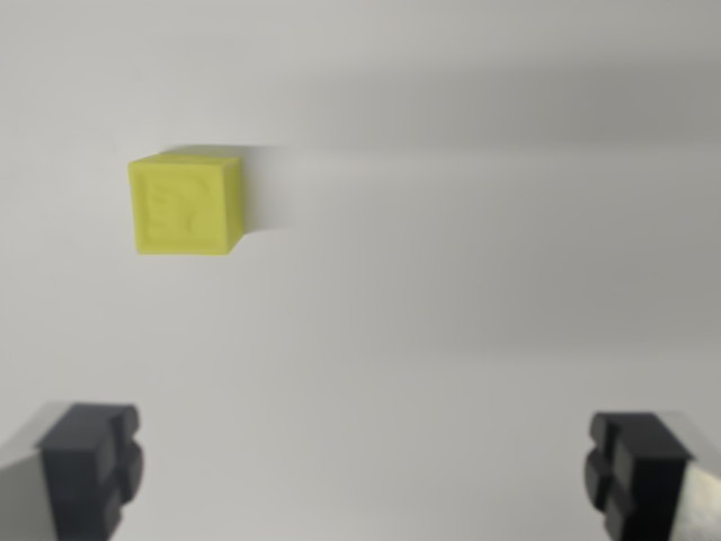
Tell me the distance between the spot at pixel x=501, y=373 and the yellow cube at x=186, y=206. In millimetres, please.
About 252 mm.
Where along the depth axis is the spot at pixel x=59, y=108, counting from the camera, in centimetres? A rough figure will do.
About 37 cm.
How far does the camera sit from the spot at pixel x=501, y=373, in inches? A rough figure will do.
About 17 in.
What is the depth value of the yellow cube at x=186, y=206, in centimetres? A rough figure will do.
About 34 cm.
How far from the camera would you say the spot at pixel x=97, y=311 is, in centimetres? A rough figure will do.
About 41 cm.
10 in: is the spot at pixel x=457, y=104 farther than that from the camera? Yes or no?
Yes.
